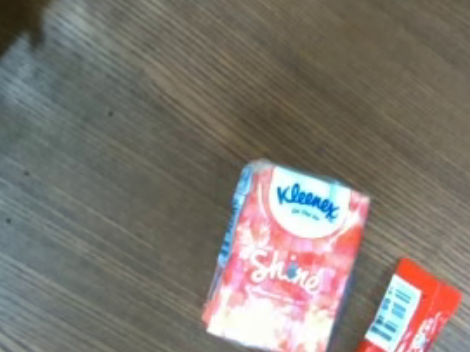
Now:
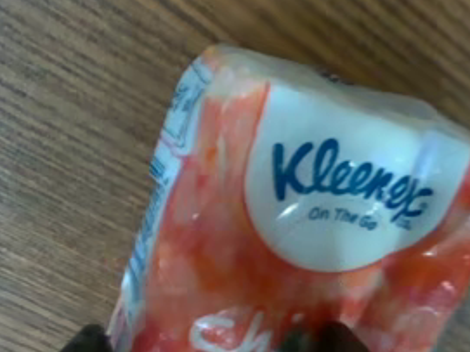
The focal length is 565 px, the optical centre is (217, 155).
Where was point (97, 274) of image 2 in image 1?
[199, 265]
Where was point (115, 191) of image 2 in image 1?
[208, 226]
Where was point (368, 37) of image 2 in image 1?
[309, 163]
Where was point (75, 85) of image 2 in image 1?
[194, 182]
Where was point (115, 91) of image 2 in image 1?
[210, 184]
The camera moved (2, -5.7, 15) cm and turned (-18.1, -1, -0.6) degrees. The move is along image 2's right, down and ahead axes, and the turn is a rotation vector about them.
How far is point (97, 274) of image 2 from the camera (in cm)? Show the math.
Same point in image 1: (199, 265)
Lens distortion: small
Corrected for the turn = (199, 265) rotated by (18.1, 1, 0.6) degrees = (209, 85)
Disparity in y = 85 - 274 = -189 px
Pixels from centre = 85 - 155 = -70 px
Depth = (focal length × move down - pixels from centre × move ahead) / disparity = (565 × (-5.7) - (-70) × 15) / (-189) = (-3220.5 - (-1050)) / (-189) = -2170.5 / (-189) = 11.5 cm
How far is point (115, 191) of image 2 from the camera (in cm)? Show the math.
Same point in image 1: (208, 226)
Lens distortion: small
Corrected for the turn = (208, 226) rotated by (18.1, 1, 0.6) degrees = (218, 46)
Disparity in y = 46 - 191 = -145 px
Pixels from centre = 46 - 155 = -109 px
Depth = (focal length × move down - pixels from centre × move ahead) / disparity = (565 × (-5.7) - (-109) × 15) / (-145) = (-3220.5 - (-1635)) / (-145) = -1585.5 / (-145) = 10.9 cm
